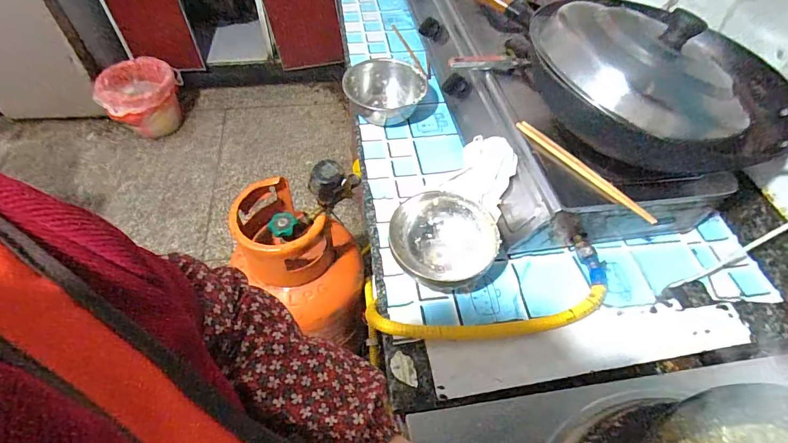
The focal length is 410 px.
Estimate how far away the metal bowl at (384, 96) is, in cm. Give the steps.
Edge pixels: (341, 85), (428, 85)
Actual size: about 17.5 cm
Size in pixels = 428 - 341 = 87 px
Depth = focal length * actual size / size in pixels = 410 * 17.5 / 87 = 82.5 cm
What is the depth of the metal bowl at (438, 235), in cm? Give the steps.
Edge pixels: (388, 239), (501, 239)
Actual size: about 16.4 cm
Size in pixels = 501 - 388 = 113 px
Depth = focal length * actual size / size in pixels = 410 * 16.4 / 113 = 59.5 cm
